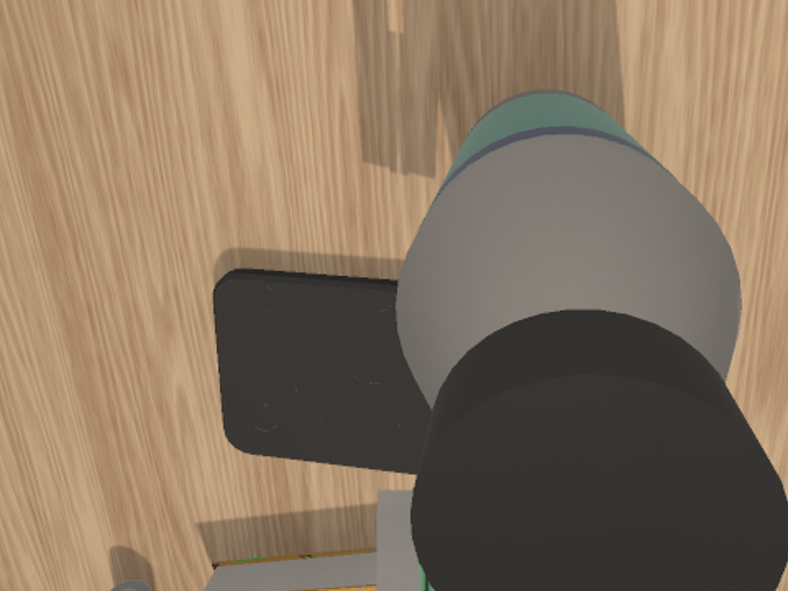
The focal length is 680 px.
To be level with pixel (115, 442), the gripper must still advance 4.0 in.
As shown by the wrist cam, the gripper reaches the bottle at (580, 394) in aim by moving up.
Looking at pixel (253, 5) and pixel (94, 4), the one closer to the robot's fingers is pixel (253, 5).
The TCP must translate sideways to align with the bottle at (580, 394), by 0.2 in to the right.
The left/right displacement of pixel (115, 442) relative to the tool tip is 4.4 in to the left.
